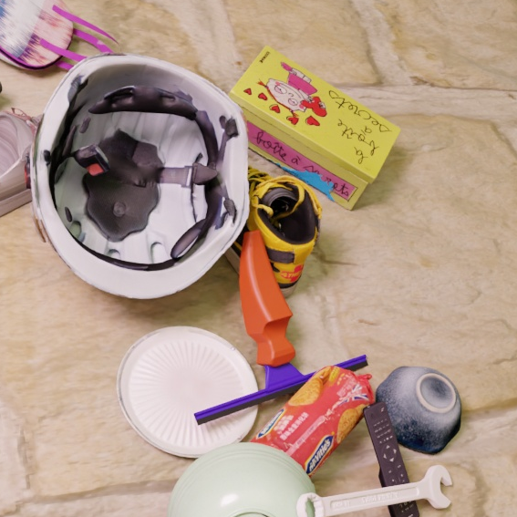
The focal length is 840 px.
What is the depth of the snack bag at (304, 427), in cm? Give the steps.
Endpoints: (370, 374), (292, 459)
True span ≈ 12.3 cm
Span in the image = sqrt((370 - 292)^2 + (459 - 374)^2) = 115 px
Depth = focal length * true span / span in the image = 840 * 12.3 / 115 = 89.8 cm
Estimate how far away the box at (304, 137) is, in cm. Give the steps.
Endpoints: (234, 85), (378, 174)
True span ≈ 22.9 cm
Span in the image = sqrt((378 - 234)^2 + (174 - 85)^2) = 169 px
Depth = focal length * true span / span in the image = 840 * 22.9 / 169 = 113.8 cm
